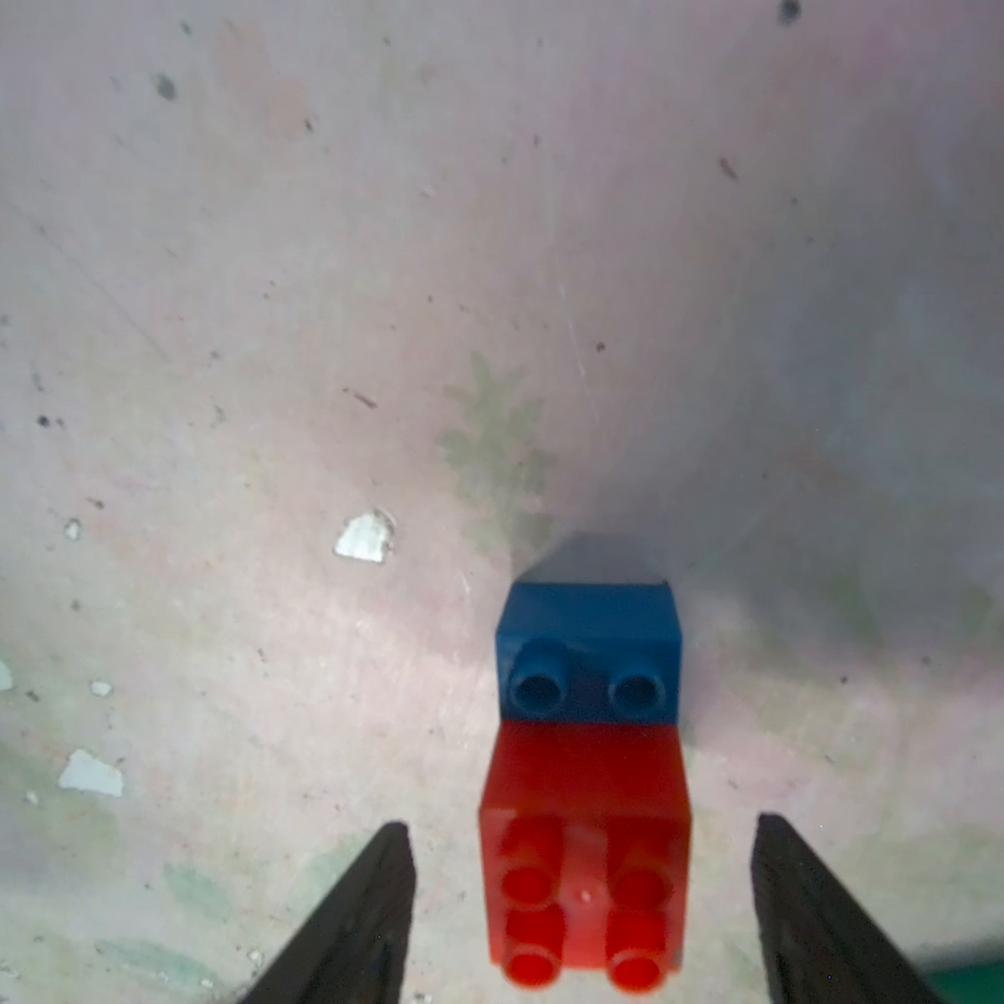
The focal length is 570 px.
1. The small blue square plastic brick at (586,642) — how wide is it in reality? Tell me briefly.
Somewhere near 3.1 centimetres.
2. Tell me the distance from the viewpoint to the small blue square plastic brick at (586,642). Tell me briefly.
Around 9.4 centimetres.
